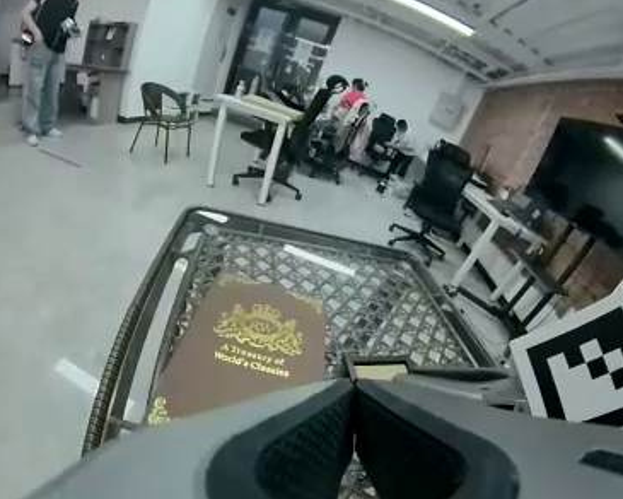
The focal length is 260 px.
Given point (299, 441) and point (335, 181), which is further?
point (335, 181)

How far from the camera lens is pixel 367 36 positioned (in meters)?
3.889

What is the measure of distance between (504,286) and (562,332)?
8.410ft

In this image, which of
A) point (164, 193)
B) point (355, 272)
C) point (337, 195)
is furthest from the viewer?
point (337, 195)

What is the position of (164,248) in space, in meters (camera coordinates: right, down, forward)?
(-0.244, -0.002, 0.407)

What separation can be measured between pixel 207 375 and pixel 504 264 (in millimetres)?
2886

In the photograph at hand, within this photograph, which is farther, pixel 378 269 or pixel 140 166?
pixel 140 166

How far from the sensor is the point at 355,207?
9.609ft

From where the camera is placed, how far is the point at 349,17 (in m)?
3.811

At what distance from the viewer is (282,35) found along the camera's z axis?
13.575ft

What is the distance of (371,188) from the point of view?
3.939 metres

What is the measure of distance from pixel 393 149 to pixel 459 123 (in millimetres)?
1461

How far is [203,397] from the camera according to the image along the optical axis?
20.4 centimetres

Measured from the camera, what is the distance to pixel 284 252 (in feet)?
1.773

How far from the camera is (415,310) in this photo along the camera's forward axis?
0.505m

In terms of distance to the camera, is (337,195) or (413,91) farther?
(413,91)

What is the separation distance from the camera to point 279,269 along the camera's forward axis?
0.489 m

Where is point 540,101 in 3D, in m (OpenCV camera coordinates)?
(2.861, -1.958, 2.264)

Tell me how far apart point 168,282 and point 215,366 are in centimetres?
21.0

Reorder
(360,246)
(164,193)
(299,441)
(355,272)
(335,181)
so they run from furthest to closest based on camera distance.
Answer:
(335,181) > (164,193) > (360,246) > (355,272) > (299,441)

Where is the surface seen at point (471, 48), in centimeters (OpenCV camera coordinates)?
(240.5, -321.9, 296.0)

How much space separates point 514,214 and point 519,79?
260.6cm

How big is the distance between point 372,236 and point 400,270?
70.89 inches
